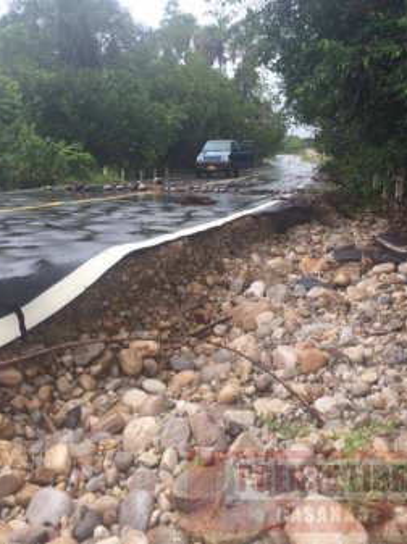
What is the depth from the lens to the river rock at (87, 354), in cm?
373.8
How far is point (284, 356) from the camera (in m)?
3.777
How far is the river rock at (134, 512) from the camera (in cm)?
242.2
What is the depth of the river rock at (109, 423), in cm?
313.7
